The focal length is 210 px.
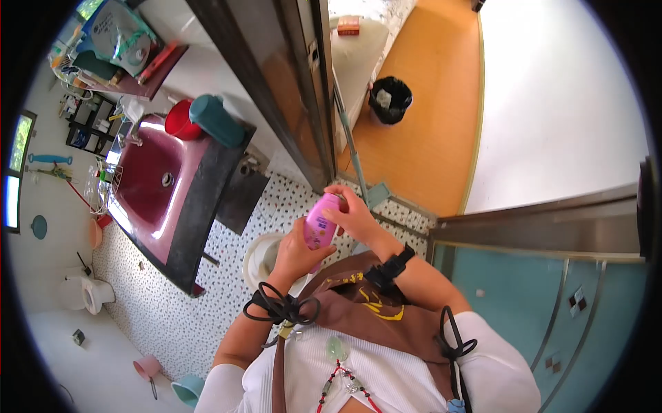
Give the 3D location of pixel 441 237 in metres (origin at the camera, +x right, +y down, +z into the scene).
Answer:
(0.578, 0.155, 1.007)

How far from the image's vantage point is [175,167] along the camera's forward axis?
0.596 m

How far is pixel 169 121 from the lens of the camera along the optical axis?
1.384 ft

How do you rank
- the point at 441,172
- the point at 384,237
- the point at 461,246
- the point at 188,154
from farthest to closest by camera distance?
the point at 441,172
the point at 461,246
the point at 188,154
the point at 384,237

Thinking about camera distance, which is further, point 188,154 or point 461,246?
point 461,246

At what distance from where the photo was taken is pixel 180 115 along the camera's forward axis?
42.7cm

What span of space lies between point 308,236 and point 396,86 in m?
1.048

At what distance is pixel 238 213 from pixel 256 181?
16.8cm

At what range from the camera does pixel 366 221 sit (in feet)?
1.279

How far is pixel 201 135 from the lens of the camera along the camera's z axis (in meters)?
0.483

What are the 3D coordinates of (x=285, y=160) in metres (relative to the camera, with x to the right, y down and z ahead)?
(-0.276, -0.285, 1.230)

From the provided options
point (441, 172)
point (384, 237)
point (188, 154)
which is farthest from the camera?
point (441, 172)

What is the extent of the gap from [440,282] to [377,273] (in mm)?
125

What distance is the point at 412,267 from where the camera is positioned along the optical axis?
35.2cm

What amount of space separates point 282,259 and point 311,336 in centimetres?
17.8

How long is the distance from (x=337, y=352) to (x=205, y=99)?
46.5cm

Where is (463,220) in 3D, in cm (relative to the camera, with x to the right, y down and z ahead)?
(66.0, 5.9, 91.4)

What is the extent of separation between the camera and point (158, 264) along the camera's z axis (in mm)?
465

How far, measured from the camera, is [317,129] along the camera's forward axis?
57.4cm

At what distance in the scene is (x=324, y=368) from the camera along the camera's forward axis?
0.599 ft

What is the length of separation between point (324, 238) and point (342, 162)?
86.9 centimetres

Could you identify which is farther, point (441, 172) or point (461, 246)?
point (441, 172)
